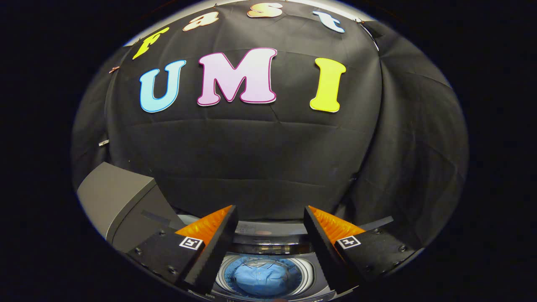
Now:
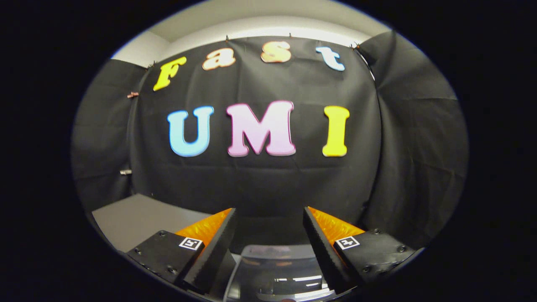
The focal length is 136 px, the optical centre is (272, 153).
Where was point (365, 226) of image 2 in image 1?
[352, 203]
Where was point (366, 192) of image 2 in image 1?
[356, 160]
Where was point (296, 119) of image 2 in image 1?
[279, 66]
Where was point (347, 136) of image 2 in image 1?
[340, 92]
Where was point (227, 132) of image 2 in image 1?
[198, 82]
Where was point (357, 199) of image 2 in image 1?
[346, 167]
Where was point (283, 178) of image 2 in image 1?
[259, 132]
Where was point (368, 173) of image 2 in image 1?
[361, 138]
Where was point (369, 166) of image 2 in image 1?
[363, 131]
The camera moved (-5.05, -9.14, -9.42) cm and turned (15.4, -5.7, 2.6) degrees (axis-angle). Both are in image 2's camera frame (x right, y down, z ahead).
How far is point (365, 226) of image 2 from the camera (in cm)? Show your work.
Same point in image 1: (352, 203)
Lens distortion: too large to triangulate
Estimated depth ≈ 61.5 cm
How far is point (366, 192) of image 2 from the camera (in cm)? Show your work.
Same point in image 1: (356, 160)
Lens distortion: too large to triangulate
Estimated depth ≈ 62.9 cm
